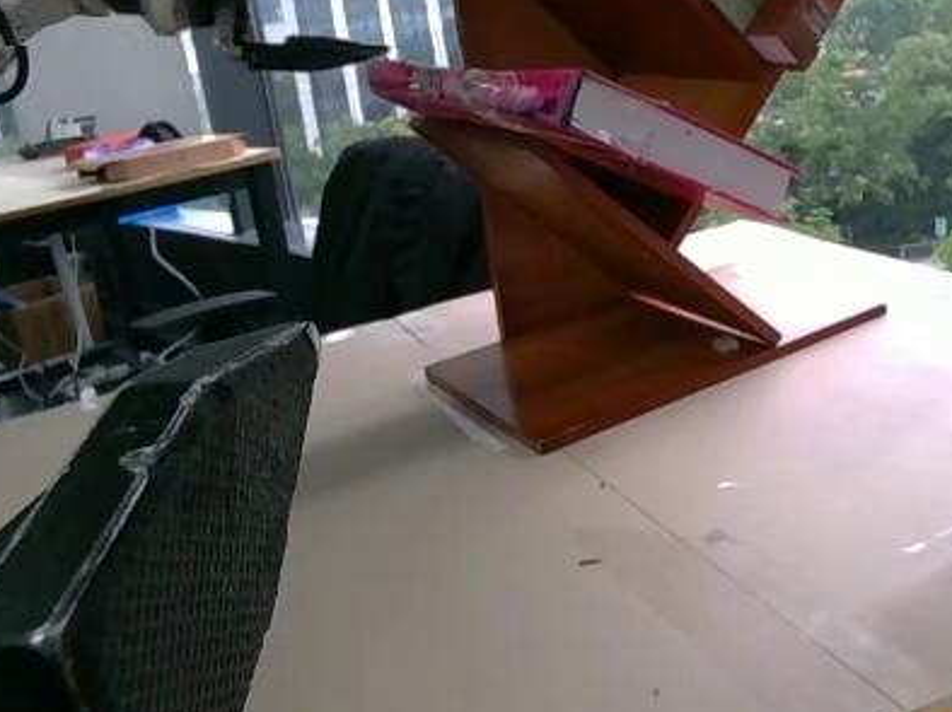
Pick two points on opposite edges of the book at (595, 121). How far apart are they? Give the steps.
Physical size ≈ 19.7 cm
Edge pixels: (417, 65), (788, 182)
Size in pixels = sqrt((788 - 417)^2 + (182 - 65)^2) = 389 px
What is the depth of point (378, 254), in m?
1.007
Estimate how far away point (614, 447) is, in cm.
48.7
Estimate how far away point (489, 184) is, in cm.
57.7
